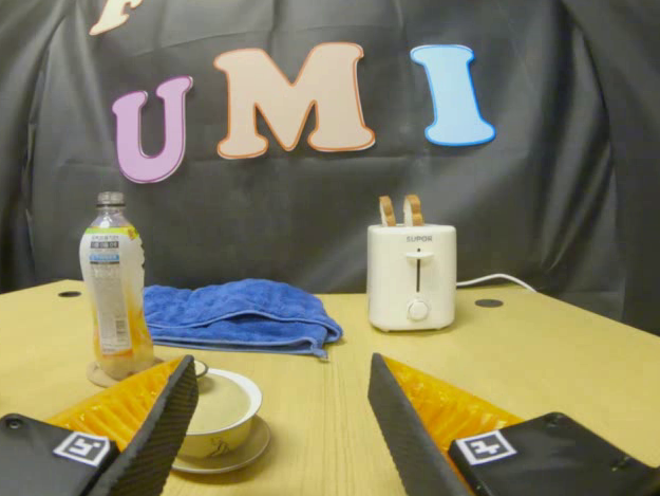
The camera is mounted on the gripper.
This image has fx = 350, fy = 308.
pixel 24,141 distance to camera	73.0 cm
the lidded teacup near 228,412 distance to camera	18.2 cm
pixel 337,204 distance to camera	75.8 cm
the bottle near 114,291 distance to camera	25.7 cm
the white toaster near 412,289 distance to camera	45.4 cm
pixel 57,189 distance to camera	77.6 cm
